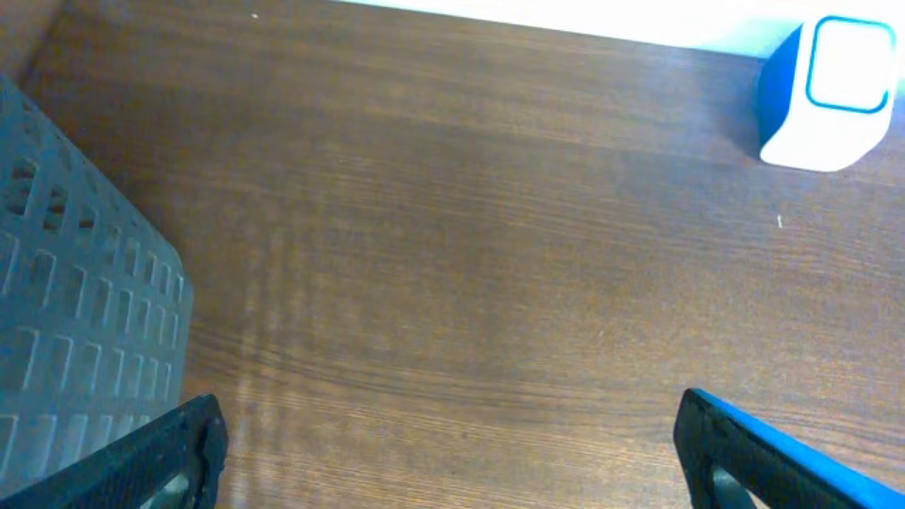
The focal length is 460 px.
Report the depth value at the grey crate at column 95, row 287. (Unit: meters)
Answer:
0.264
do i go right to grab the grey crate? True or false?
Answer:
False
